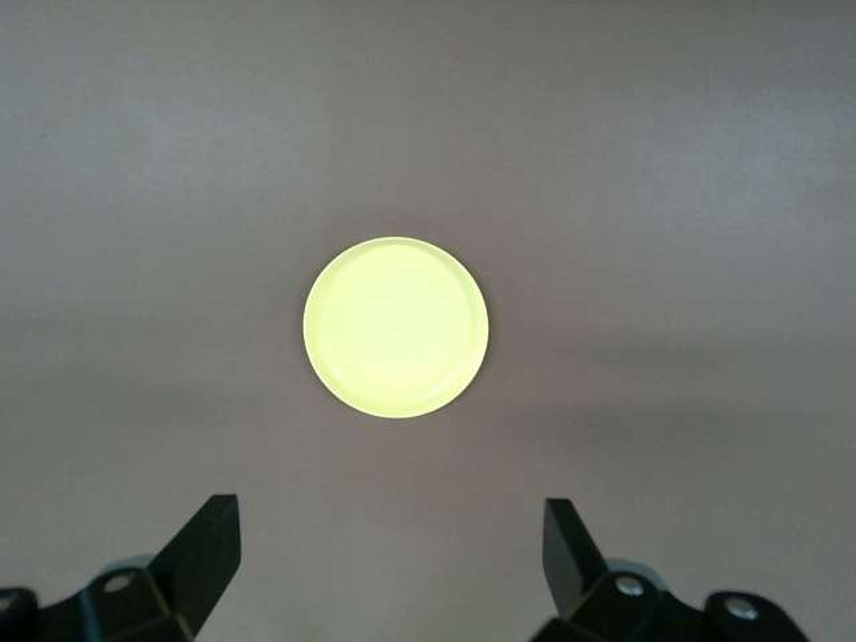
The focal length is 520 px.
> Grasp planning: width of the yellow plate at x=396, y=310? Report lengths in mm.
About 183 millimeters.
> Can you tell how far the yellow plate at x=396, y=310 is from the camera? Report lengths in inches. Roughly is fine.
About 21 inches.
